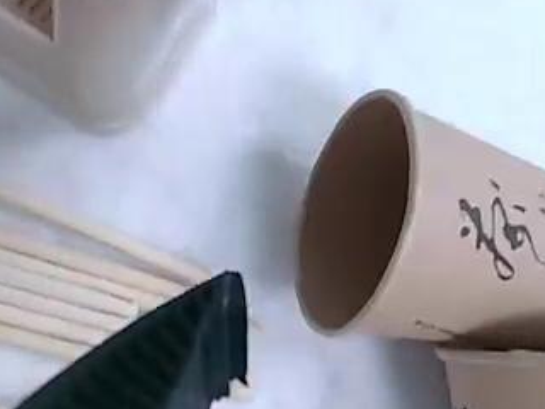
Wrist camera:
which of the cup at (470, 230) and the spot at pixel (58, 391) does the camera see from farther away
The cup at (470, 230)
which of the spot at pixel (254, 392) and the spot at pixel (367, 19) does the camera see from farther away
The spot at pixel (367, 19)
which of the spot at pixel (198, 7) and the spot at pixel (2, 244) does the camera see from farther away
The spot at pixel (198, 7)
